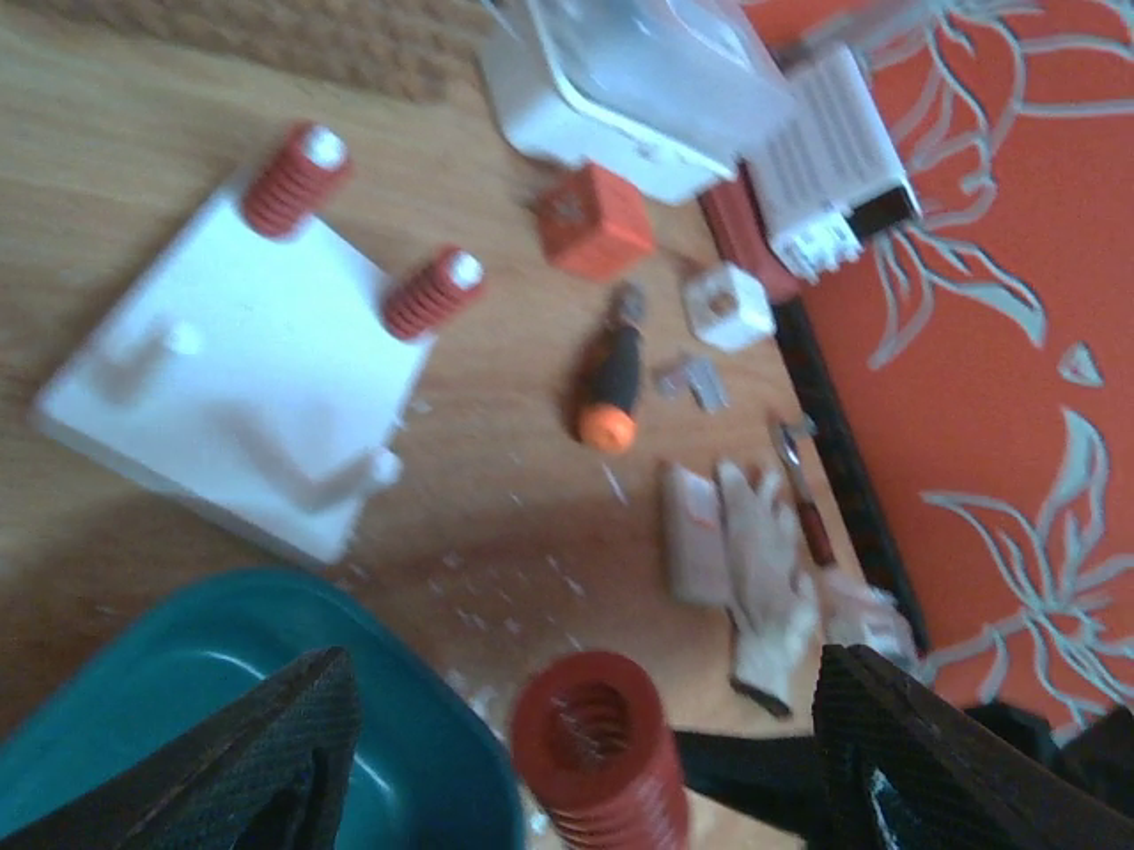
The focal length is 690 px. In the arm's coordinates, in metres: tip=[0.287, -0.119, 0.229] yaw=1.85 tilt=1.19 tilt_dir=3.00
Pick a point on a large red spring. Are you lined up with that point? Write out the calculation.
Large red spring: at (592, 739)
Spot straight below the gripper: (121, 784)
Error right in the picture ≈ 0.035 m
Error up in the picture ≈ -0.002 m
Picture right, in the arm's axes = (cos(yaw), sin(yaw)) = (cos(1.85), sin(1.85)) = (-0.276, 0.961)
Picture up, in the arm's axes = (-sin(yaw), cos(yaw)) = (-0.961, -0.276)
Move = error right * picture right + error up * picture up = 0.035 * (-0.276, 0.961) + (-0.002) * (-0.961, -0.276) = (-0.008, 0.034) m
New position = tip + move = (0.287, -0.119) + (-0.008, 0.034) = (0.279, -0.085) m
Length of the move = sqrt((-0.008)^2 + 0.034^2) = 0.035 m
Lined up (within 0.02 m)? 0.035 >= 0.02, so no
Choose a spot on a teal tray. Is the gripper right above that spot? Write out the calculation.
Teal tray: at (431, 774)
Spot straight below the gripper: (121, 784)
Error right in the picture ≈ 0.099 m
Error up in the picture ≈ 0.008 m
Picture right, in the arm's axes = (cos(yaw), sin(yaw)) = (cos(1.85), sin(1.85)) = (-0.276, 0.961)
Picture up, in the arm's axes = (-sin(yaw), cos(yaw)) = (-0.961, -0.276)
Move = error right * picture right + error up * picture up = 0.099 * (-0.276, 0.961) + 0.008 * (-0.961, -0.276) = (-0.035, 0.093) m
New position = tip + move = (0.287, -0.119) + (-0.035, 0.093) = (0.252, -0.026) m
Length of the move = sqrt((-0.035)^2 + 0.093^2) = 0.099 m
Lined up (within 0.02 m)? 0.099 >= 0.02, so no
